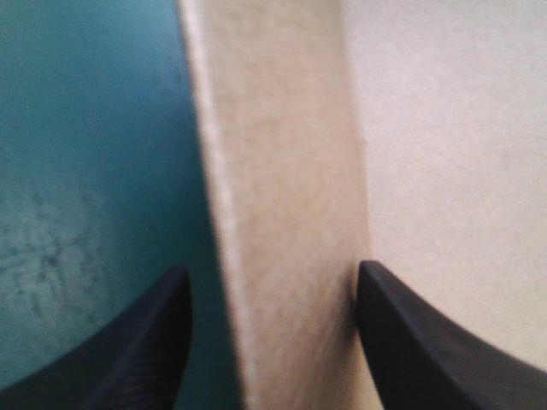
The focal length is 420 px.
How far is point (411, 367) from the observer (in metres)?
0.080

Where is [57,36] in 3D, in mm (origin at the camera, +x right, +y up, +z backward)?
(-76, 53, -154)

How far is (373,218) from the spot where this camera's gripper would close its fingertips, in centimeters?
5.3

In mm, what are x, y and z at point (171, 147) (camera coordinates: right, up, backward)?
(-38, 14, -163)

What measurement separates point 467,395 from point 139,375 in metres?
0.055

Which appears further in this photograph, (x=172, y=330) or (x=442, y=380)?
(x=172, y=330)

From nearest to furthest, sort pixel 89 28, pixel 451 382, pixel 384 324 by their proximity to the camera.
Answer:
1. pixel 451 382
2. pixel 384 324
3. pixel 89 28

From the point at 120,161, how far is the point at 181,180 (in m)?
0.024

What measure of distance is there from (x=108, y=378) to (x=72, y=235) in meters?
0.111

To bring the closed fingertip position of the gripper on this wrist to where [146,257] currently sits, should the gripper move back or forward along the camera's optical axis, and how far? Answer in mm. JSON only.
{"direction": "forward", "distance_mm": 49}

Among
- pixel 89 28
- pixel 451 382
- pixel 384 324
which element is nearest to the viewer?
pixel 451 382

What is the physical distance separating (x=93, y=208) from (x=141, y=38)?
0.221 ft

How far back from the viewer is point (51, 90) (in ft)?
0.515

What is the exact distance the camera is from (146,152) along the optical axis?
0.536 ft

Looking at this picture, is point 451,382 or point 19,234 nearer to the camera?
point 451,382

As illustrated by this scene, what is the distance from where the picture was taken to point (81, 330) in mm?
171

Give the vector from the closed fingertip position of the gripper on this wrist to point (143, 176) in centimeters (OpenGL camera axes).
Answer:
(-5.1, 3.4, -4.4)

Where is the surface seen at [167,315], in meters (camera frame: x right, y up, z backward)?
(-0.023, -0.030, -0.095)

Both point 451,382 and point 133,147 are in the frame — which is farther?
point 133,147

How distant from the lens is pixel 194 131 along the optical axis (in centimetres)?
16.3

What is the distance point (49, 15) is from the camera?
0.499 ft

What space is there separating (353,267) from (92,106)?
11.1cm

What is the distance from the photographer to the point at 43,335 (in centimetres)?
17.2

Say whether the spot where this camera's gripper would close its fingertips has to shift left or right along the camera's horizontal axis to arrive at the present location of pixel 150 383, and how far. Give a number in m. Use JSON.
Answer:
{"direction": "left", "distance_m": 0.025}

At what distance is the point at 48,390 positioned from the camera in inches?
2.53

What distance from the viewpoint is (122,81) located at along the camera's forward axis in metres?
0.159
